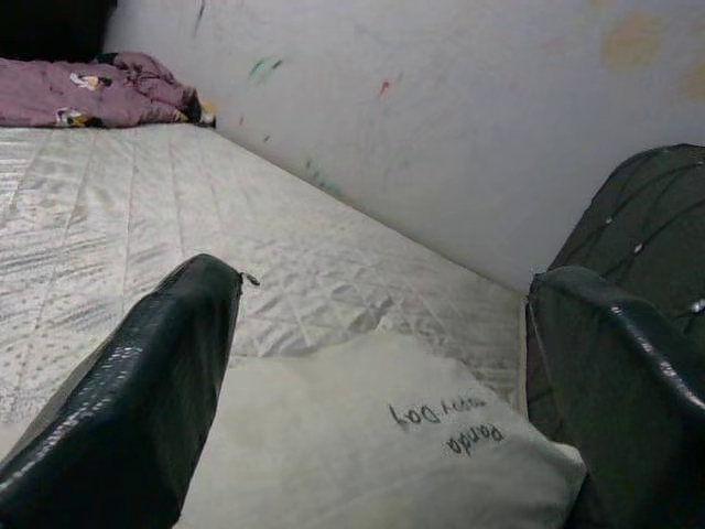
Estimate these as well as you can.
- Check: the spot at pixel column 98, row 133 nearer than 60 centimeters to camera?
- No.
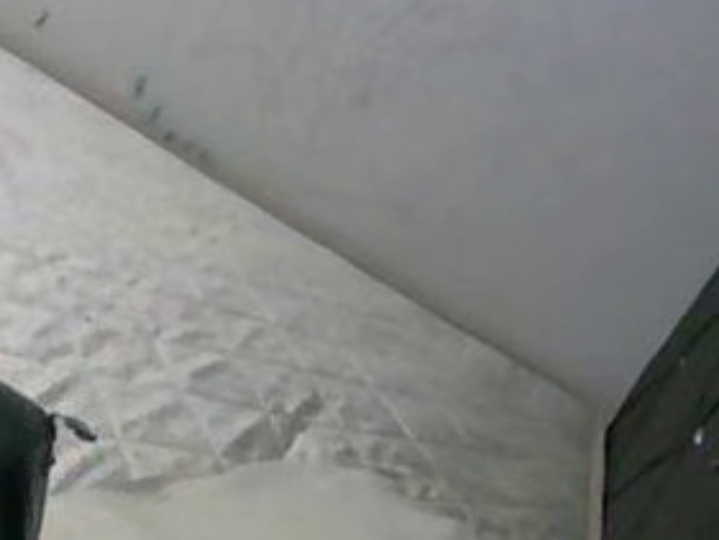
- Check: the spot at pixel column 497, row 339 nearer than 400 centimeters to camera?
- Yes.
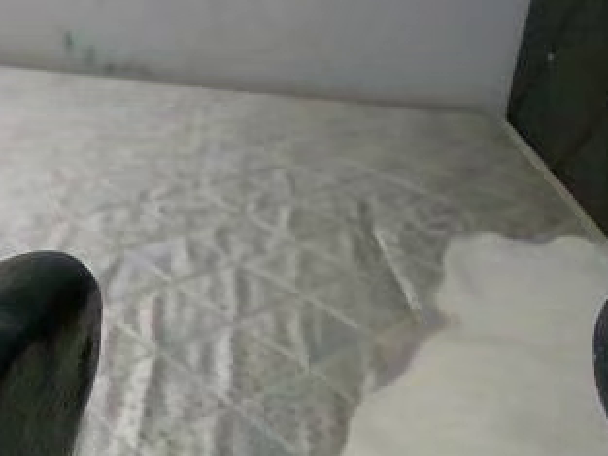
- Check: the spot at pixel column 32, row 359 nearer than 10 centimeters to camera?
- Yes.
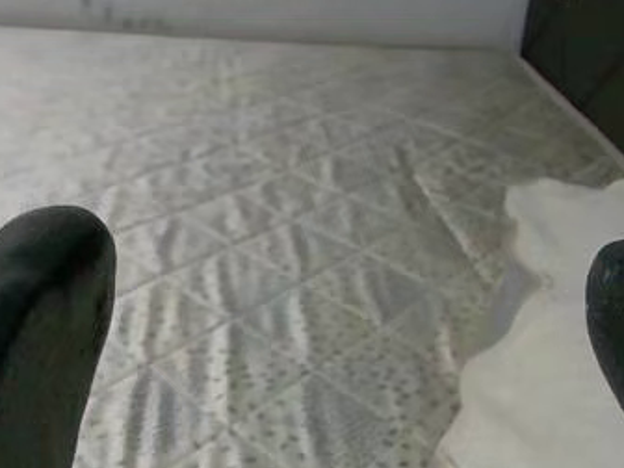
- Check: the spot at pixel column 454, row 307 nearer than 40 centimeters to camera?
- No.
